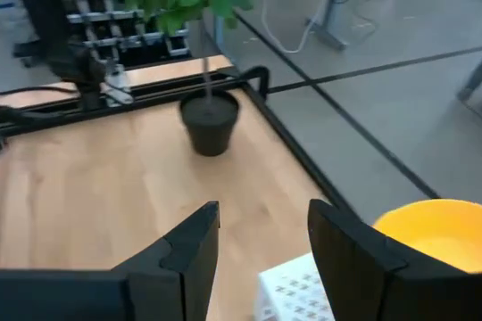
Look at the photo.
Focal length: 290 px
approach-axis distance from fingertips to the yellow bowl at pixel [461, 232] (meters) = 0.146
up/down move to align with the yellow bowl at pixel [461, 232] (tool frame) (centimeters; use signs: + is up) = -10.9
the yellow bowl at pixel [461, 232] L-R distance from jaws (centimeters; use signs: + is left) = -21.5
